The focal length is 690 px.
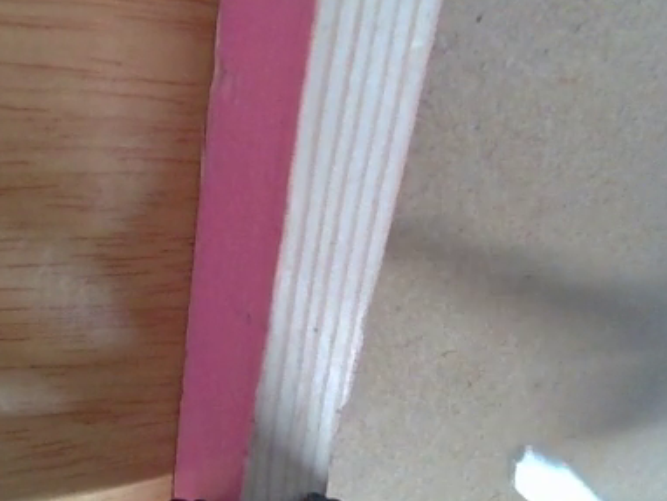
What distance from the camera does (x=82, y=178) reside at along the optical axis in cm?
7.4

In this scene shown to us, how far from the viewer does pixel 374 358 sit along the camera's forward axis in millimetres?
99

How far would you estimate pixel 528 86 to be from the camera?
0.301ft

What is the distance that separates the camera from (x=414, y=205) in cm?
9.0

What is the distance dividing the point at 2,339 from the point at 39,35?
35mm

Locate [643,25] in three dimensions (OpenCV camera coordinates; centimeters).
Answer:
(4.1, -3.0, 9.8)

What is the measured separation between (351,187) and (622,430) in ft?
0.351

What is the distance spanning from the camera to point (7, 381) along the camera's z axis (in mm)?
79

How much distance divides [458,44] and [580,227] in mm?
42

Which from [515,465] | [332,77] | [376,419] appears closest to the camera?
[332,77]

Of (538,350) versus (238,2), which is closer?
(238,2)

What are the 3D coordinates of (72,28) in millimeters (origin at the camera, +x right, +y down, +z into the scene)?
(-26, -22, 68)

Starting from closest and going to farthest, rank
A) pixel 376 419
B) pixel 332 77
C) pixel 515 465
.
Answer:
pixel 332 77 < pixel 376 419 < pixel 515 465

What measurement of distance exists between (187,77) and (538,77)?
45 mm

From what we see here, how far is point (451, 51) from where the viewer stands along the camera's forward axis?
0.083 meters

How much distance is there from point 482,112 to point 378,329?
0.031 m

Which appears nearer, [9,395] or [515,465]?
[9,395]

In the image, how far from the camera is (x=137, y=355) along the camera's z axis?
88 mm

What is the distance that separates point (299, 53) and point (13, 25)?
2.8 centimetres

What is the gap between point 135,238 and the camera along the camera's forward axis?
8.1 cm

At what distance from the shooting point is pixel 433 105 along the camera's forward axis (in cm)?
8.5

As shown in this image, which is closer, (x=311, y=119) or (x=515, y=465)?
(x=311, y=119)

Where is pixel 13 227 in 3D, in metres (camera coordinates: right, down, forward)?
(-0.035, -0.003, 0.072)
